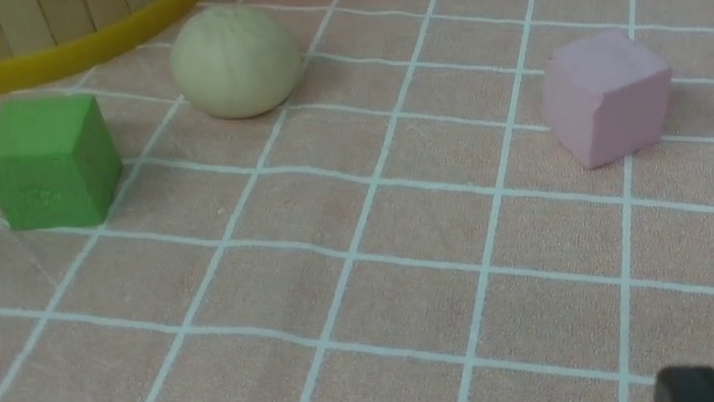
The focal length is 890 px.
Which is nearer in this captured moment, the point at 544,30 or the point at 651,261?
the point at 651,261

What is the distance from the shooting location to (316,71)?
0.409m

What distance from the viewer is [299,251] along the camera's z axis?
0.327 meters

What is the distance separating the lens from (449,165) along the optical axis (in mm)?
354

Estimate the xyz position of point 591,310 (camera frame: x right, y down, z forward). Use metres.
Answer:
(0.078, 0.037, 0.294)

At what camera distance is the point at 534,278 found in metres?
0.307

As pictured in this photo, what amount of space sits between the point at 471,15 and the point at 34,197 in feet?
0.711

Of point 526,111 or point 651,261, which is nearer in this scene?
point 651,261

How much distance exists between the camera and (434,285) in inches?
12.16

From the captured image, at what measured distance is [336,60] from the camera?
414 millimetres

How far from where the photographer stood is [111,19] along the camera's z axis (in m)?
0.421

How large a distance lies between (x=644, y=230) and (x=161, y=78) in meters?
0.226

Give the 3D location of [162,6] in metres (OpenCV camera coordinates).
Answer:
(-0.094, -0.094, 0.440)

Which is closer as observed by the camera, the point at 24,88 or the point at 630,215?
the point at 630,215

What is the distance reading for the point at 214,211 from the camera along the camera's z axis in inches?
13.67

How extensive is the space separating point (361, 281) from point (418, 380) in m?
0.047

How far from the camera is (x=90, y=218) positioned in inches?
13.59

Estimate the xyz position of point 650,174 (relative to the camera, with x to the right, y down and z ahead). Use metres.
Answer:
(0.113, -0.010, 0.339)

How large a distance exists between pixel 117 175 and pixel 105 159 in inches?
0.46

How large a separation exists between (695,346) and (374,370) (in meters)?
0.103

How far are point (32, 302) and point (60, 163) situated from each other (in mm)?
50
